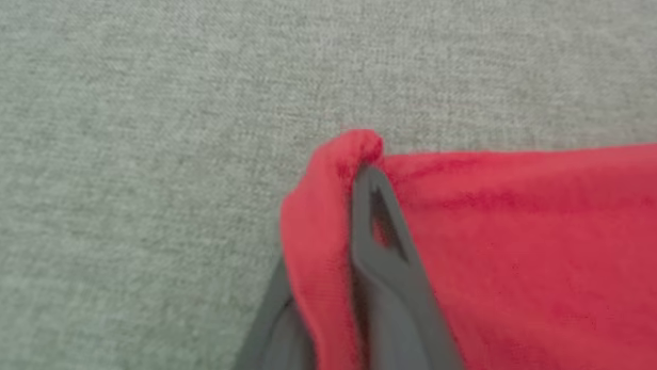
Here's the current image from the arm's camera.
How far into the scene is pixel [159, 276], counting from the camera? Tell me briefly.
Answer: The range from the camera to pixel [159, 276] is 0.096 m.
What distance is pixel [517, 305] from the camera at? Tell me briefly.
Answer: The distance from the camera to pixel [517, 305] is 0.093 m.
Say the depth of pixel [607, 245]. Tell me briefly.
Answer: Pixel [607, 245] sits 0.101 m from the camera.
pixel [314, 6] or pixel [244, 150] nearer to camera
Use a full sentence.
Answer: Measured from the camera, the closer of pixel [314, 6] and pixel [244, 150] is pixel [244, 150].
Would you say pixel [426, 114] sits under 0.3 m away from the camera?
Answer: Yes
Depth reading at pixel [194, 162]? Use a full sentence.
Answer: As far as I can tell, pixel [194, 162] is 0.109 m from the camera.
I need the actual distance from pixel [426, 114] to pixel [517, 305], not the on-screen one. Tell me briefly.
Answer: As the crow flies, pixel [426, 114] to pixel [517, 305] is 0.046 m.
Between pixel [159, 276] and pixel [194, 162], what's the distance? Tell me briefly.
Answer: The straight-line distance between pixel [159, 276] and pixel [194, 162] is 0.025 m.
